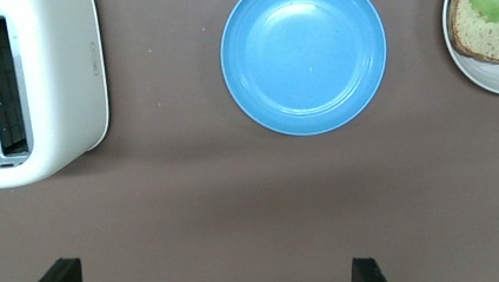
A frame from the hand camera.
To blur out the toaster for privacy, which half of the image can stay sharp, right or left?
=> Right
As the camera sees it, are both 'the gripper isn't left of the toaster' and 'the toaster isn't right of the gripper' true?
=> Yes
